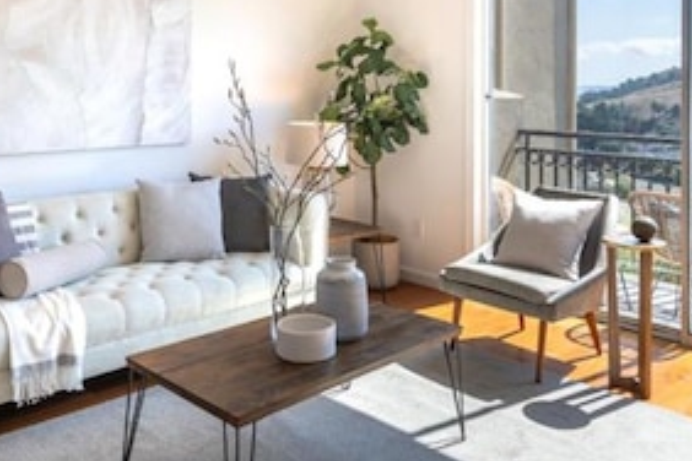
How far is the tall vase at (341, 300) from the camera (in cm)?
265.4
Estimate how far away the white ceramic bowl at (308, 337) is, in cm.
245.3
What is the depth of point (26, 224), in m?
3.508
